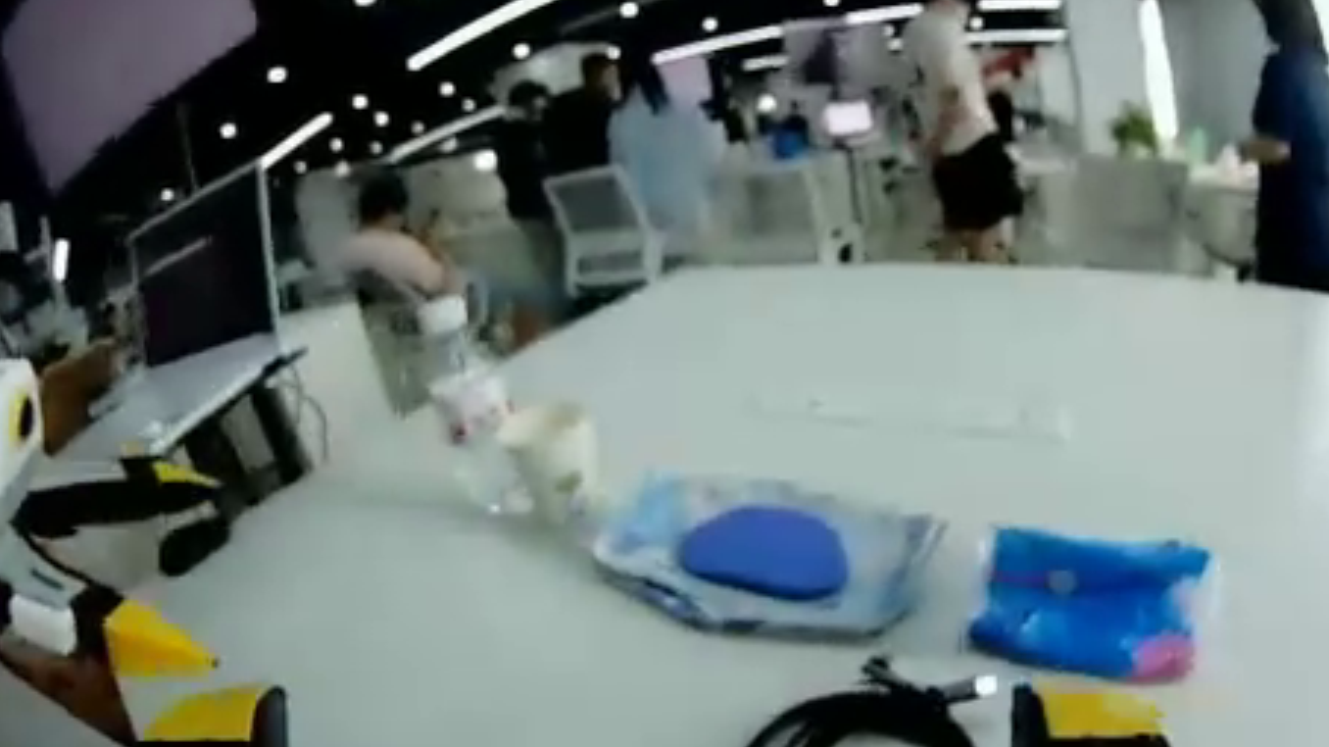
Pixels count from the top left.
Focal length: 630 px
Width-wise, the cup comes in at 6 cm.
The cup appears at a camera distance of 43 cm.
